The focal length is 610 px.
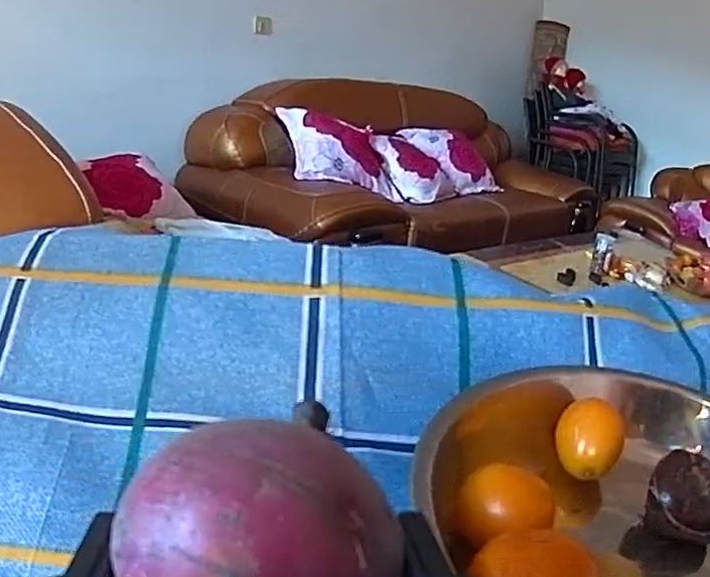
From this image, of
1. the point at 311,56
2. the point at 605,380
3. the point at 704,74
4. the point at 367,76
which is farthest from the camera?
the point at 704,74

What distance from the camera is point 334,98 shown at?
2.81 meters

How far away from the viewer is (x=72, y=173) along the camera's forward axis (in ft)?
3.67

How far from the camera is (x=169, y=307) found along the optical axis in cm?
29.6

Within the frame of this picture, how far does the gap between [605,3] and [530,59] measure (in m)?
0.76

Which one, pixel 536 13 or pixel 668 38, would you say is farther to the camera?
pixel 536 13

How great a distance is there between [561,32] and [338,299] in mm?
4631

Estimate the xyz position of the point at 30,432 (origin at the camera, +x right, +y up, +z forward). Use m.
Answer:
(-0.145, -0.062, 0.238)

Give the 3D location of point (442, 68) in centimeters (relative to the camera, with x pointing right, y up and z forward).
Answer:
(57.2, 137.4, 359.9)

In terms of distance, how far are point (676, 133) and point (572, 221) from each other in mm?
1306

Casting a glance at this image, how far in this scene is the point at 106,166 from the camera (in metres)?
1.85

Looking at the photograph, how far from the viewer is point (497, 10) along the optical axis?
12.573 feet

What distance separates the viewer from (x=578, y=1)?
403.4cm

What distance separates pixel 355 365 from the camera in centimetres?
29.7

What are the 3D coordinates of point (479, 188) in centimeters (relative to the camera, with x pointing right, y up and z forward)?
(62.0, 50.2, 295.7)

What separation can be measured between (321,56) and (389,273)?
2.90 m

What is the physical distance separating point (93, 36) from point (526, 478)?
248.2 centimetres

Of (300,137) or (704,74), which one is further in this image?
(704,74)

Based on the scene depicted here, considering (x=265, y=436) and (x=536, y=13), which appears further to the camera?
(x=536, y=13)

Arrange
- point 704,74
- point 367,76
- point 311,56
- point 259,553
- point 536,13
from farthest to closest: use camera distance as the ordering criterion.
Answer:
point 536,13
point 704,74
point 367,76
point 311,56
point 259,553

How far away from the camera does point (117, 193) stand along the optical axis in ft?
5.93

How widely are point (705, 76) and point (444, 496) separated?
170.62 inches

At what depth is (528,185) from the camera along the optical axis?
3352 mm
